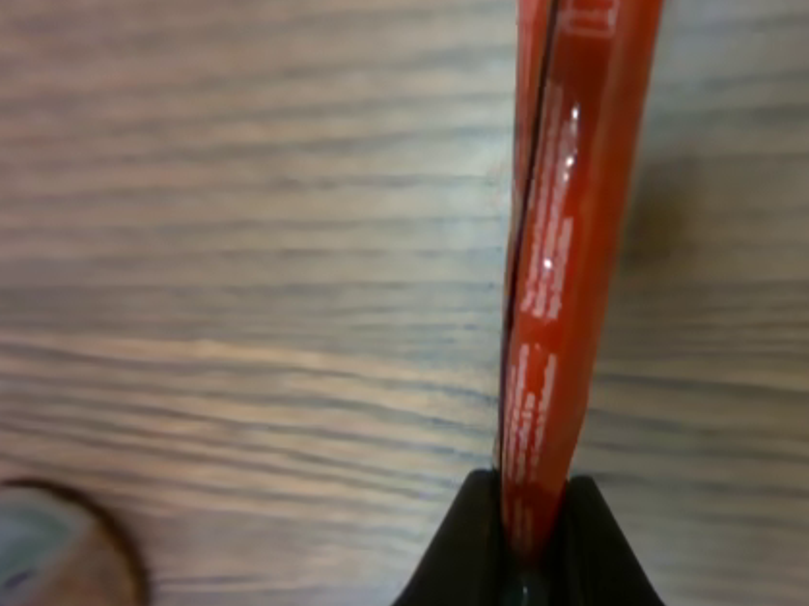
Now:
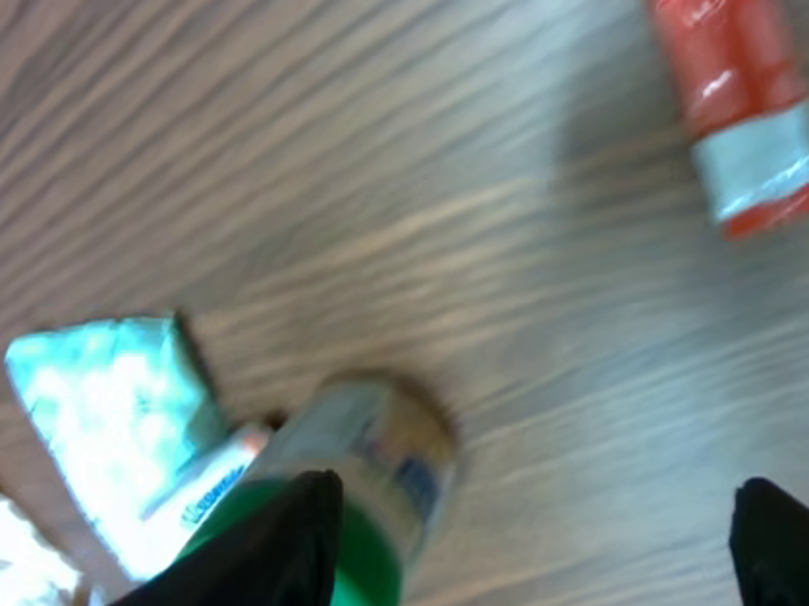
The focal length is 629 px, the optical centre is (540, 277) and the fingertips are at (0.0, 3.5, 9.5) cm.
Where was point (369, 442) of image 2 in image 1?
out of view
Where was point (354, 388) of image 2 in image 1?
[44, 505]
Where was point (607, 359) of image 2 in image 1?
[367, 592]
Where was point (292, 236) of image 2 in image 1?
[46, 300]
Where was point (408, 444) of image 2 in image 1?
out of view
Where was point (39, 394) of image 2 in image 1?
out of view
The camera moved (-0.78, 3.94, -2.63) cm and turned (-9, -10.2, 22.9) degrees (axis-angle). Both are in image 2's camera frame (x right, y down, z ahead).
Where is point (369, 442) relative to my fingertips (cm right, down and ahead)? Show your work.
Match in image 1: out of view, so can't triangulate
Depth: about 21.0 cm
Right of the camera = (x - centre x) * depth / focal length = (369 - 540) * 21.0 / 629 = -5.7 cm
Down from the camera = (y - centre y) * depth / focal length = (442 - 277) * 21.0 / 629 = 5.5 cm
From the fingertips = (right, down, depth) - fingertips = (-5.7, 5.5, 21.0) - (0.0, 3.5, 9.5) = (-5.7, 2.0, 11.5) cm
Between the fingers? no
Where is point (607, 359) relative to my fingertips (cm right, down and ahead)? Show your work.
Match in image 1: (367, 592)
Lens distortion: small
Corrected for the turn = (367, 592) rotated by (9, 10.2, -22.9) degrees = (593, 492)
Parallax in y = 492 - 359 = 133 px
Pixels from centre = 492 - 277 = 215 px
Depth = (focal length * move down - pixels from centre * move ahead) / parallax = (629 * 3.94 - 215 * (-2.63)) / 133 = (2478.26 - (-565.45)) / 133 = 3043.71 / 133 = 22.9 cm
Right of the camera = (x - centre x) * depth / focal length = (607 - 540) * 22.9 / 629 = 2.4 cm
Down from the camera = (y - centre y) * depth / focal length = (359 - 277) * 22.9 / 629 = 3.0 cm
From the fingertips = (right, down, depth) - fingertips = (2.4, 3.0, 22.9) - (0.0, 3.5, 9.5) = (2.4, -0.5, 13.4) cm
Between the fingers? no
